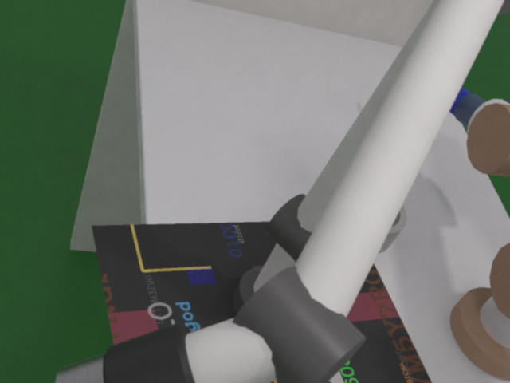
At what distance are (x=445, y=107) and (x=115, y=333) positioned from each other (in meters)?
0.452

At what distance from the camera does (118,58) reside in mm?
1369

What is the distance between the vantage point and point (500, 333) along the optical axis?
89.1 centimetres

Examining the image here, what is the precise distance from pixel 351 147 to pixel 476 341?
380mm

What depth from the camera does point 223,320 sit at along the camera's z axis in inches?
32.48

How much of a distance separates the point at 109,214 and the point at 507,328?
1081 millimetres

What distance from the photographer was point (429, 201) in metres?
1.117

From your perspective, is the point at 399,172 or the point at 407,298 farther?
the point at 407,298

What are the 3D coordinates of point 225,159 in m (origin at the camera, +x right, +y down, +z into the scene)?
(-0.043, -0.047, 1.022)

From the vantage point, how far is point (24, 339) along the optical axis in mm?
1577

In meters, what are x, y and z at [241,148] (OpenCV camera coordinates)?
(-0.021, -0.067, 1.053)

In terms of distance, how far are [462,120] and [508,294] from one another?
0.306 m

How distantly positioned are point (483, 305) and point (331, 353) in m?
0.592

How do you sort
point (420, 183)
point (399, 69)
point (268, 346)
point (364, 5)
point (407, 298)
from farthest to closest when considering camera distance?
point (364, 5) → point (420, 183) → point (407, 298) → point (399, 69) → point (268, 346)

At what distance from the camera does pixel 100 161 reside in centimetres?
157.0

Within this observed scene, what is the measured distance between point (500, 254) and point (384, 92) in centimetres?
35.0

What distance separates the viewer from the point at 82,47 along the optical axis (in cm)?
237.5

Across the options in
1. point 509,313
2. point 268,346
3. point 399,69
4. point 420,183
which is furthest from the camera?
point 420,183

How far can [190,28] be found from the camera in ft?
4.037

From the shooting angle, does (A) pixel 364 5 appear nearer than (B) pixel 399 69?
No

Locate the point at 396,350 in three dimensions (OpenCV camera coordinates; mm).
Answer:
(182, 205, 881)

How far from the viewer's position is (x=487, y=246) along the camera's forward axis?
108.8 centimetres
